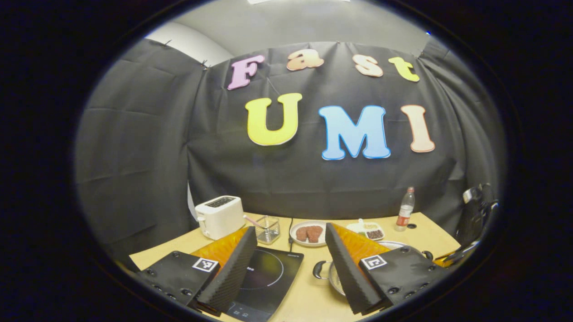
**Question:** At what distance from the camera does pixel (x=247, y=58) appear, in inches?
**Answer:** 35.2 inches

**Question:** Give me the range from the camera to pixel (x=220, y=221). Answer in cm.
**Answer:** 52.7 centimetres

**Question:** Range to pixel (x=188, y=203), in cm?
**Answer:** 89.6 centimetres

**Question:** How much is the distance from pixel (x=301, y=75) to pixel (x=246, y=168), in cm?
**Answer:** 74.8 centimetres

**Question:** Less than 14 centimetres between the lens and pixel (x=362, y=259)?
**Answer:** Yep

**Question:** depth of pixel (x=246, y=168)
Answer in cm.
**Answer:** 86.0 centimetres

